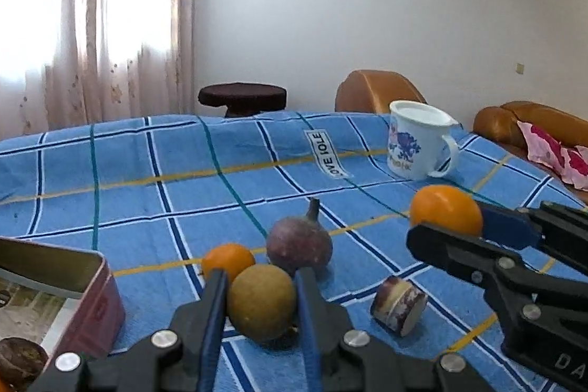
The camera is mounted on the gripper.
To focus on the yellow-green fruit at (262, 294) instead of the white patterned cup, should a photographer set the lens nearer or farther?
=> Nearer
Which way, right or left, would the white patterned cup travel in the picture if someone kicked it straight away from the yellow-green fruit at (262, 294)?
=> Right
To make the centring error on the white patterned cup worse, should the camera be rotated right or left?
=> Left
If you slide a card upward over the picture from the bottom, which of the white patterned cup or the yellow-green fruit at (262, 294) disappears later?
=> The white patterned cup
